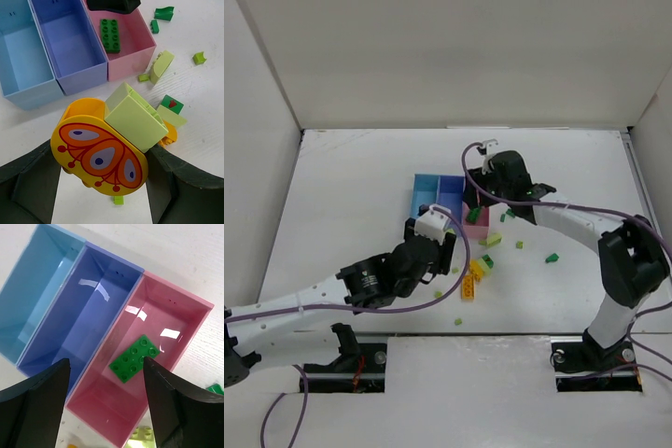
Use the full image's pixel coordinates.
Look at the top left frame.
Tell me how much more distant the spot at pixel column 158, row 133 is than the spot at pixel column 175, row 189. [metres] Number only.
0.044
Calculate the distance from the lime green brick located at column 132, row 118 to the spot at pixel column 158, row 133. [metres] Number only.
0.017
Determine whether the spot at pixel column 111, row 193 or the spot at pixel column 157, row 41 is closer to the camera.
spot at pixel column 111, row 193
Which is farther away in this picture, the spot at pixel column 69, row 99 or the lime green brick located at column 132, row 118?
spot at pixel column 69, row 99
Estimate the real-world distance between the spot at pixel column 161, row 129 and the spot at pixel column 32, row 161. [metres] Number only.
0.067
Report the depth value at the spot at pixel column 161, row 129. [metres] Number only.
0.113
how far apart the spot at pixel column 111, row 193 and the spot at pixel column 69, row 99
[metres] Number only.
0.242
